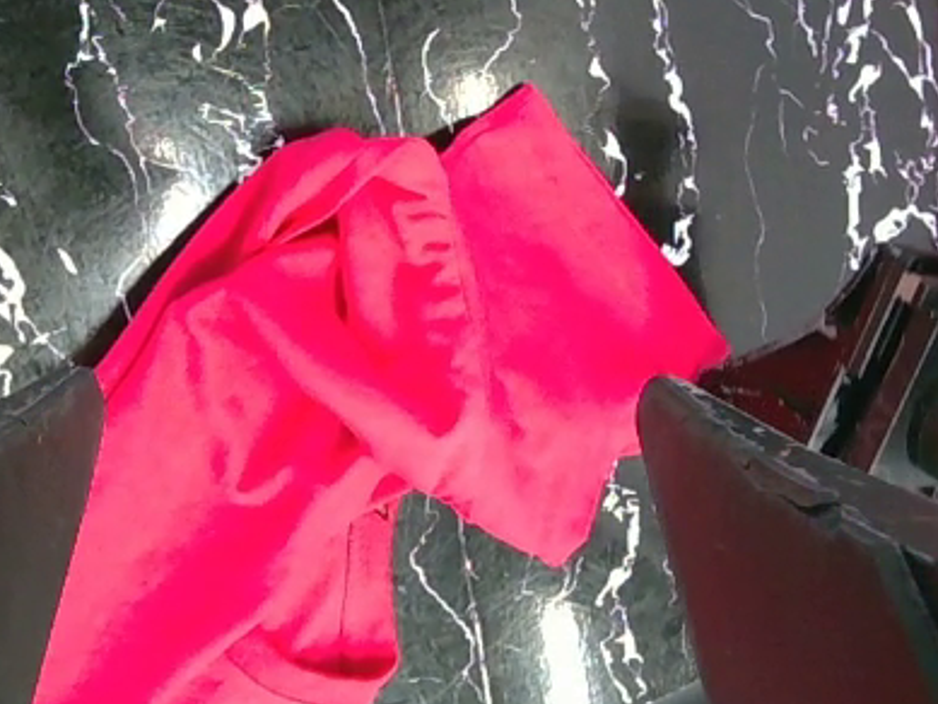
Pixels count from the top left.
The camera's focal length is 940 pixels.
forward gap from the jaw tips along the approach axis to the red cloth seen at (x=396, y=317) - 12.7 centimeters.
